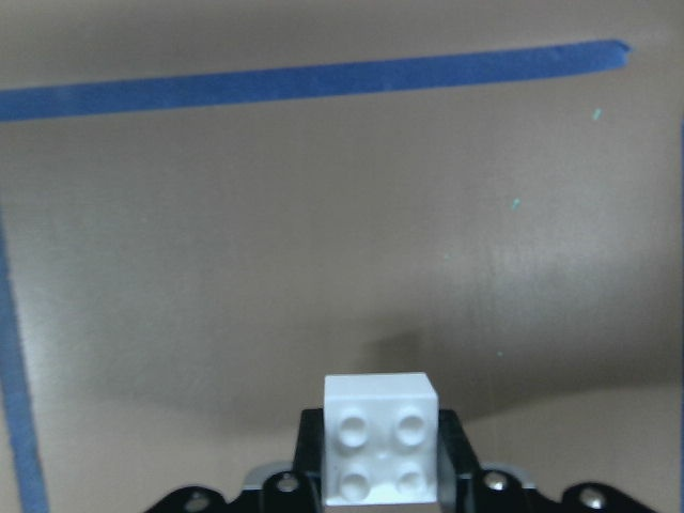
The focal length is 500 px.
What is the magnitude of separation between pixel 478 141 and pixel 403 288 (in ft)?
0.183

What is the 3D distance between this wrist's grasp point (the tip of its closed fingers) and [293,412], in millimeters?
36

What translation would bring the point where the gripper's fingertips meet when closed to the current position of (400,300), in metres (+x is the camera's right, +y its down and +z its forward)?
(0.007, -0.043, 0.014)

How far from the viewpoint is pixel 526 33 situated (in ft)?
0.536

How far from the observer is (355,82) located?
165mm

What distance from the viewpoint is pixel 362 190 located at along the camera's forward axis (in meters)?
0.169

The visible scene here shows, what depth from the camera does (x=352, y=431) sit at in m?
0.141

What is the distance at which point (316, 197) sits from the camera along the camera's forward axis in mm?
169

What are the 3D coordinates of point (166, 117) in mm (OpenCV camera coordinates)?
(-59, -47, 165)

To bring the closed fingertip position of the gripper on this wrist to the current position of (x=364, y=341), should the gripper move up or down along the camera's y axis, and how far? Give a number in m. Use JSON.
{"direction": "up", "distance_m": 0.028}

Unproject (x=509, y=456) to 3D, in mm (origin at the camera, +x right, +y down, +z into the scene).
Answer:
(60, 73, 181)

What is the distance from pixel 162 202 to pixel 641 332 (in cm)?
17.4

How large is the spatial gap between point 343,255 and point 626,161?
0.102 m

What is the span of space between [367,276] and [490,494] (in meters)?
0.082

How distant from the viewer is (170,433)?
17.8cm

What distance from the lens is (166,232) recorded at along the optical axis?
0.556 feet

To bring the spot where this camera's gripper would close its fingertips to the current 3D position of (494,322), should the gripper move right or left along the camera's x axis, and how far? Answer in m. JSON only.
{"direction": "right", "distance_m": 0.040}

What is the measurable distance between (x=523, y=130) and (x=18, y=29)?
0.556ft

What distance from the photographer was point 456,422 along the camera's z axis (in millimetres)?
146

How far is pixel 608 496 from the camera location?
103 millimetres

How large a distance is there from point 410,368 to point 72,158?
13.6 cm

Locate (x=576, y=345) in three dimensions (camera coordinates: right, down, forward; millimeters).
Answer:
(83, 31, 177)
